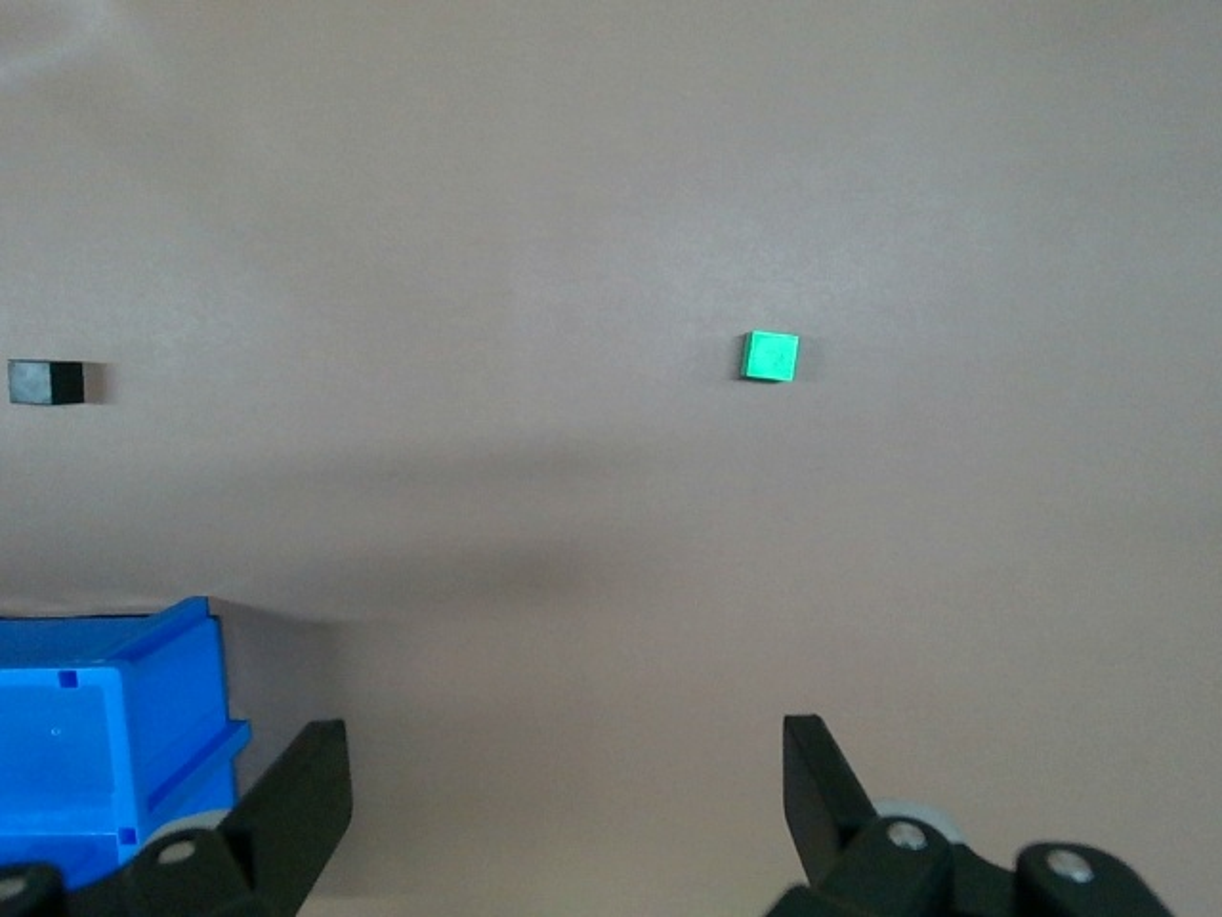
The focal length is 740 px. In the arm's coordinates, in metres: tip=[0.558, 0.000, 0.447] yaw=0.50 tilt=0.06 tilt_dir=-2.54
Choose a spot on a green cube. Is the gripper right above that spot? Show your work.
Green cube: pixel (770, 352)
Where the gripper would land: (631, 466)
Offset right in the picture ~ 0.109 m
Offset up in the picture ~ 0.091 m
Picture right, in the arm's axes = (cos(yaw), sin(yaw)) = (cos(0.50), sin(0.50)) = (0.878, 0.479)
Picture up, in the arm's axes = (-sin(yaw), cos(yaw)) = (-0.479, 0.878)
Move = offset right * picture right + offset up * picture up = 0.109 * (0.878, 0.479) + 0.091 * (-0.479, 0.878) = (0.052, 0.132) m
Target = tip + move = (0.558, 0.000) + (0.052, 0.132) = (0.610, 0.132) m
Distance to move = sqrt(0.052**2 + 0.132**2) = 0.142 m
Lined up (within 0.02 m)? 0.142 >= 0.02, so no
